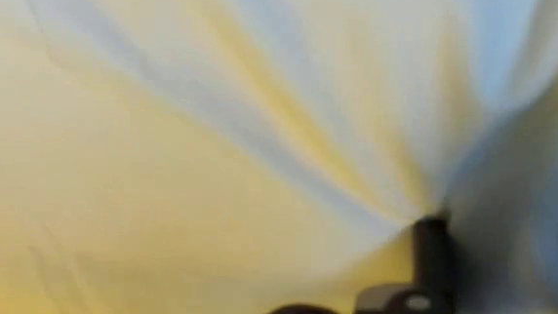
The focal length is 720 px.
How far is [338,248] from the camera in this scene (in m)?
0.180

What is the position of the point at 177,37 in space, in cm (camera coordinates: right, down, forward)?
(-2.4, -2.9, 18.2)

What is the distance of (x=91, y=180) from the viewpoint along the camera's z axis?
0.211 m

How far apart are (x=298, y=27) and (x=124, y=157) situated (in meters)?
0.066

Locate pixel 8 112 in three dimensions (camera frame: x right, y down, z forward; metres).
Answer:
(-0.074, -0.012, 0.215)

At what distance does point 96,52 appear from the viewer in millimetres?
196

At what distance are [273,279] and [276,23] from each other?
0.067 metres

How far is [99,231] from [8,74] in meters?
0.049

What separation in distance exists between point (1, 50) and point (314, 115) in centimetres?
9.1

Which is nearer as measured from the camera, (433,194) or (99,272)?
(433,194)

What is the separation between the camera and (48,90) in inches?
8.15

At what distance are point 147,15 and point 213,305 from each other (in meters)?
0.080

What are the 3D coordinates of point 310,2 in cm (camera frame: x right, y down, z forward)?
(0.8, -3.5, 16.4)

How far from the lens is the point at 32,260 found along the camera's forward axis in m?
0.234

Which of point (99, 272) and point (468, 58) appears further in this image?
point (99, 272)

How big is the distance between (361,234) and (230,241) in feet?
0.125

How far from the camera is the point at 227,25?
175mm

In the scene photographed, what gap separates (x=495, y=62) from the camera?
144 millimetres

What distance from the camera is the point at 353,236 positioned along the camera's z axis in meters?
0.177

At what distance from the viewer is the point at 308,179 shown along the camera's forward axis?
0.587ft
